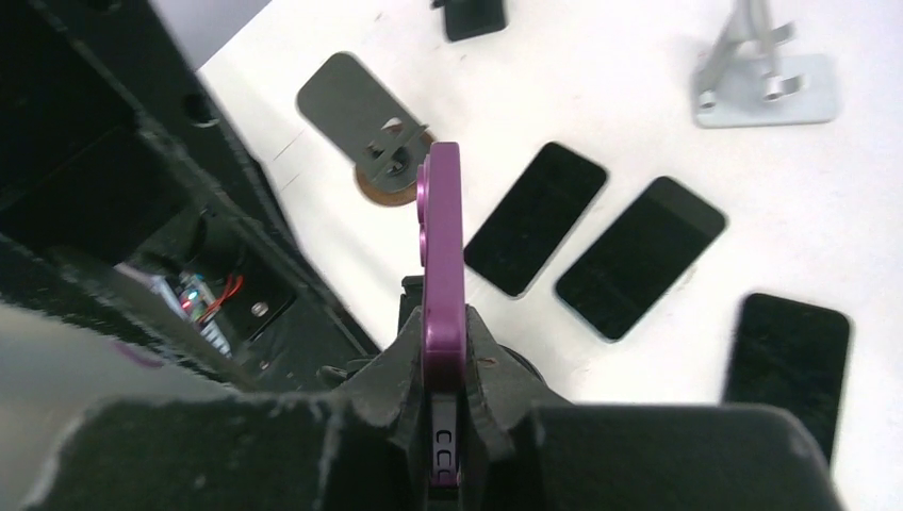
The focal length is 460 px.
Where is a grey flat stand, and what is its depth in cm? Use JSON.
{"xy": [362, 113], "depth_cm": 40.5}
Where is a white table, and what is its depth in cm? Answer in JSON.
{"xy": [628, 138], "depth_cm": 42.5}
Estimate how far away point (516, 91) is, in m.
0.47
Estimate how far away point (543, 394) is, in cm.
8.0
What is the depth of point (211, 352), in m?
0.15
